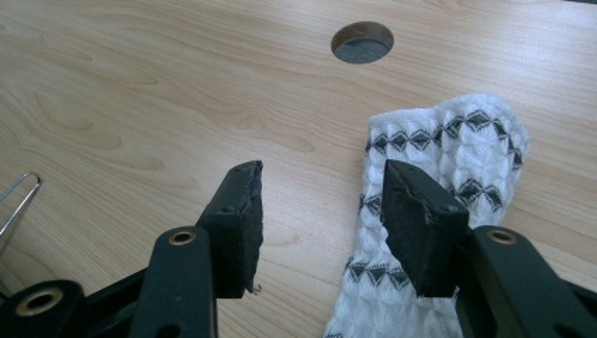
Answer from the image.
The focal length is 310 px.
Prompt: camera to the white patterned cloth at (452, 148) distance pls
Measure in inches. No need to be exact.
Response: roughly 5 in

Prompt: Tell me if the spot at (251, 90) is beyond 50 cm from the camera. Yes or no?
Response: no

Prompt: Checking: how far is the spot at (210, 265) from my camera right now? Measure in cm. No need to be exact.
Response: roughly 6 cm

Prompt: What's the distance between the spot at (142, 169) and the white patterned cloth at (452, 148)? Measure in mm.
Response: roughly 204 mm

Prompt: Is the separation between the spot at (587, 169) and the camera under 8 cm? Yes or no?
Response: no

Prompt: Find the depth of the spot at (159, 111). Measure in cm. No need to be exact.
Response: roughly 25 cm

